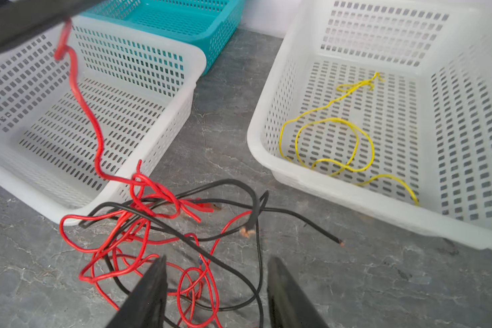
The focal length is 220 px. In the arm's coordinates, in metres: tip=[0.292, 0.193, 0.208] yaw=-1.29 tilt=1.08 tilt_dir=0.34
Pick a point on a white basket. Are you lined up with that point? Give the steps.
White basket: pixel (447, 120)
Spot straight below the gripper: (231, 295)
Error right in the image: about 0.306 m
Error up in the image: about 0.184 m
Image right, in the arm's axes = (cos(yaw), sin(yaw)) = (cos(-1.29), sin(-1.29)) = (0.277, -0.961)
Image up, in the arm's axes = (-sin(yaw), cos(yaw)) = (0.961, 0.277)
Move = error right * image right + error up * image up = 0.306 * (0.277, -0.961) + 0.184 * (0.961, 0.277) = (0.262, -0.243) m
Target = tip + move = (0.292, 0.193) + (0.262, -0.243) = (0.554, -0.050) m
Length of the move = sqrt(0.262^2 + (-0.243)^2) = 0.357 m
Lined up (within 0.02 m)? 0.357 >= 0.02, so no
